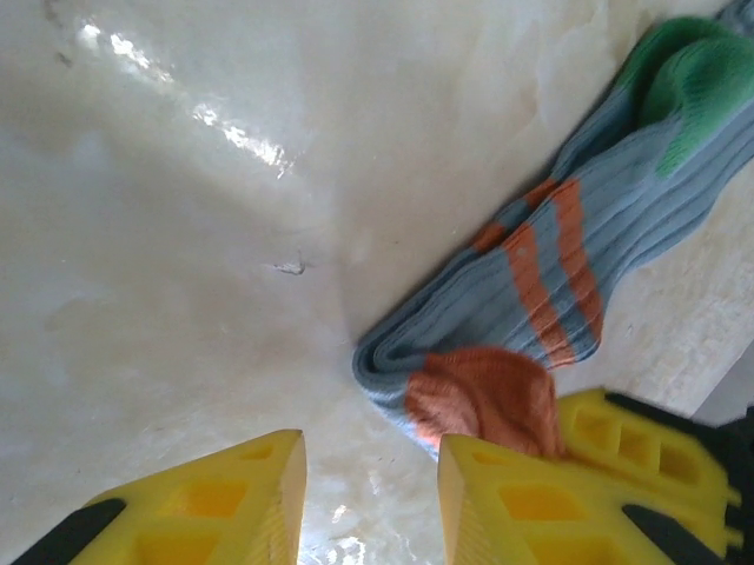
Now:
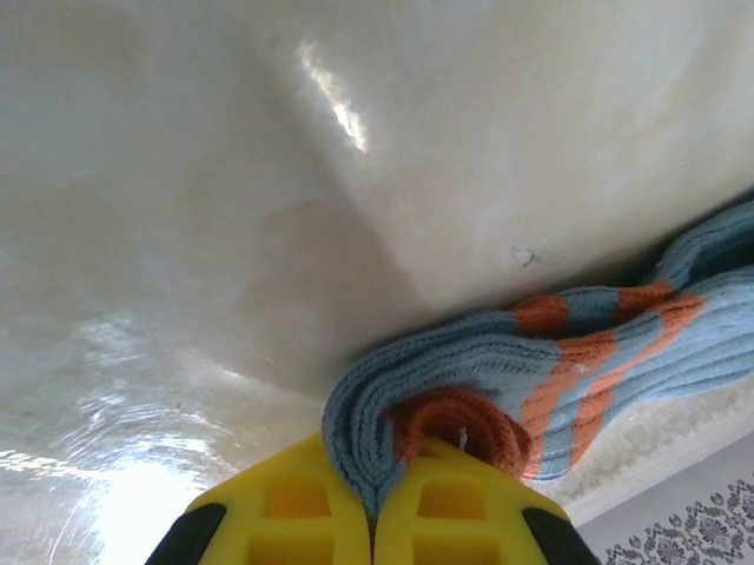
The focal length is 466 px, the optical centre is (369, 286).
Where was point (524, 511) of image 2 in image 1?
on the gripper
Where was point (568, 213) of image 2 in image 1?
[302, 226]
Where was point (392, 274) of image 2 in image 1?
[181, 321]
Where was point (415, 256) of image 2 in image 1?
[189, 302]
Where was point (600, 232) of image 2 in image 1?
[349, 226]
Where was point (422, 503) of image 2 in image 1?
on the gripper
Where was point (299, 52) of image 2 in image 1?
out of view
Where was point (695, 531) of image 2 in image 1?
out of view
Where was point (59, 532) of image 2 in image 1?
out of view
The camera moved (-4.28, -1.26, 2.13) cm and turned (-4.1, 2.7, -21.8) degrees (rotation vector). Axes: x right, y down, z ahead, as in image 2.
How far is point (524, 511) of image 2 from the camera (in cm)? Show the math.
Match in image 1: it moves with the camera, so can't triangulate
Estimated depth: about 6.2 cm
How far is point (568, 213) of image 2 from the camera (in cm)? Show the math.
Match in image 1: (302, 226)
Lens distortion: small
Without the rotation = (302, 226) rotated by (4.1, -2.7, 21.8) degrees = (313, 167)
Disparity in x = 313 - 568 = -255 px
Pixels from centre = 313 - 369 = -56 px
Depth = (focal length * move right - pixels from centre * move ahead) / disparity = (466 * (-4.28) - (-56) * 2.13) / (-255) = (-1994.48 - (-119.28)) / (-255) = -1875.2 / (-255) = 7.4 cm
